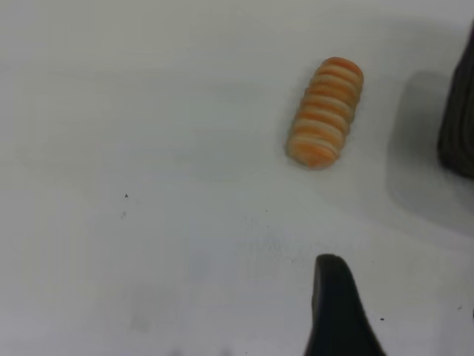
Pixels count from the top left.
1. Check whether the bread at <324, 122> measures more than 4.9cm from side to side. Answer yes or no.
Yes
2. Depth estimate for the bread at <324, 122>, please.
50.7cm
